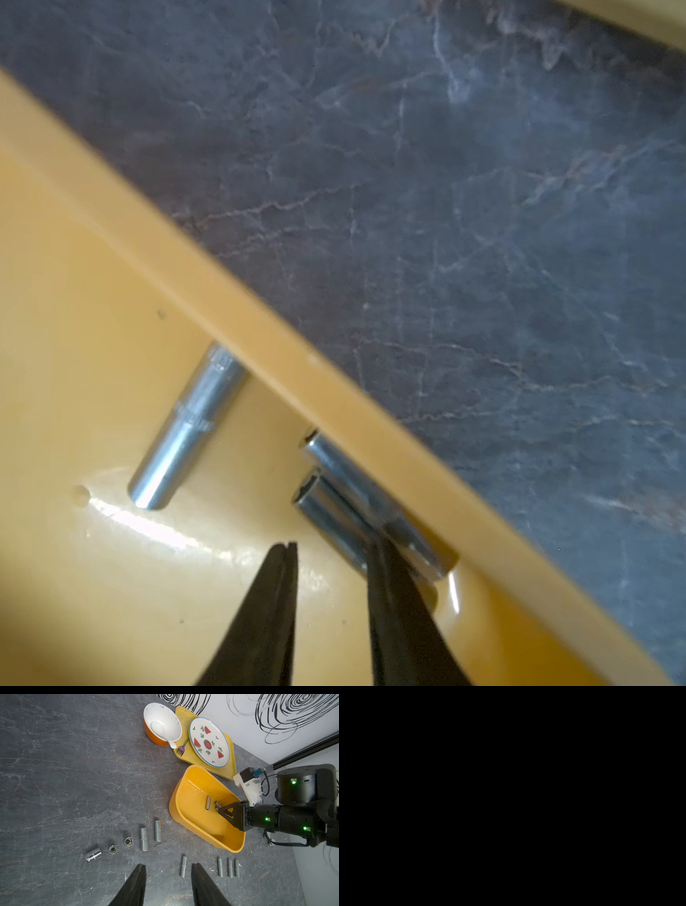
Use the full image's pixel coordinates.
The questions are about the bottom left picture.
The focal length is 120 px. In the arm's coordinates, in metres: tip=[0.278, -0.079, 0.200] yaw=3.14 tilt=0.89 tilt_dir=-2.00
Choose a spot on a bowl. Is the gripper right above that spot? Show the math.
Bowl: pixel (164, 714)
Going straight down, the gripper lands at: (127, 852)
Gap right in the image ≈ 0.063 m
Gap up in the image ≈ 0.363 m
Image right, in the arm's axes = (cos(yaw), sin(yaw)) = (cos(3.14), sin(3.14)) = (-1.000, 0.002)
Image up, in the arm's axes = (-sin(yaw), cos(yaw)) = (-0.002, -1.000)
Move = gap right × image right + gap up × image up = 0.063 × (-1.000, 0.002) + 0.363 × (-0.002, -1.000) = (-0.064, -0.363) m
Target = tip + move = (0.278, -0.079) + (-0.064, -0.363) = (0.214, -0.442) m
Length of the move = √((-0.064)² + (-0.363)²) = 0.369 m
Lined up (within 0.02 m)? 0.369 ≥ 0.02, so no
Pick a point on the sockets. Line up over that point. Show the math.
Sockets: pixel (207, 802)
Going straight down, the gripper lands at: (127, 852)
Gap right in the image ≈ 0.237 m
Gap up in the image ≈ 0.134 m
Image right, in the arm's axes = (cos(yaw), sin(yaw)) = (cos(3.14), sin(3.14)) = (-1.000, 0.002)
Image up, in the arm's axes = (-sin(yaw), cos(yaw)) = (-0.002, -1.000)
Move = gap right × image right + gap up × image up = 0.237 × (-1.000, 0.002) + 0.134 × (-0.002, -1.000) = (-0.237, -0.134) m
Target = tip + move = (0.278, -0.079) + (-0.237, -0.134) = (0.041, -0.213) m
Length of the move = √((-0.237)² + (-0.134)²) = 0.272 m
Lined up before the move (within 0.02 m)? 0.272 ≥ 0.02, so no
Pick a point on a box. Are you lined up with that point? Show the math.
Box: pixel (192, 789)
Going straight down, the gripper lands at: (127, 852)
Gap right in the image ≈ 0.182 m
Gap up in the image ≈ 0.170 m
Image right, in the arm's axes = (cos(yaw), sin(yaw)) = (cos(3.14), sin(3.14)) = (-1.000, 0.002)
Image up, in the arm's axes = (-sin(yaw), cos(yaw)) = (-0.002, -1.000)
Move = gap right × image right + gap up × image up = 0.182 × (-1.000, 0.002) + 0.170 × (-0.002, -1.000) = (-0.182, -0.170) m
Target = tip + move = (0.278, -0.079) + (-0.182, -0.170) = (0.096, -0.249) m
Length of the move = √((-0.182)² + (-0.170)²) = 0.249 m
Lined up (within 0.02 m)? 0.249 ≥ 0.02, so no
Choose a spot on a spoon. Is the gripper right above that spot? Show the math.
Spoon: pixel (159, 729)
Going straight down, the gripper lands at: (127, 852)
Gap right in the image ≈ 0.058 m
Gap up in the image ≈ 0.334 m
Image right, in the arm's axes = (cos(yaw), sin(yaw)) = (cos(3.14), sin(3.14)) = (-1.000, 0.002)
Image up, in the arm's axes = (-sin(yaw), cos(yaw)) = (-0.002, -1.000)
Move = gap right × image right + gap up × image up = 0.058 × (-1.000, 0.002) + 0.334 × (-0.002, -1.000) = (-0.059, -0.334) m
Target = tip + move = (0.278, -0.079) + (-0.059, -0.334) = (0.219, -0.413) m
Length of the move = √((-0.059)² + (-0.334)²) = 0.339 m
Lined up (within 0.02 m)? 0.339 ≥ 0.02, so no
